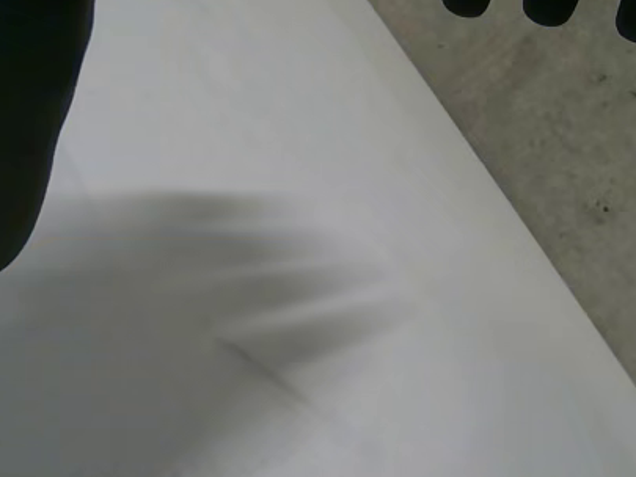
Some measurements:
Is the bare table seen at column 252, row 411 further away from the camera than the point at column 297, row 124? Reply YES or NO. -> NO
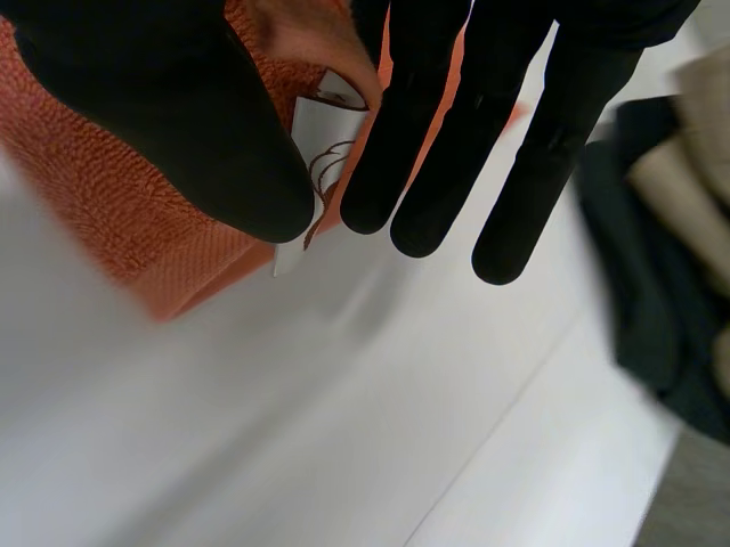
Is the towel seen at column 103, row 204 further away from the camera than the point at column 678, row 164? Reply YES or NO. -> NO
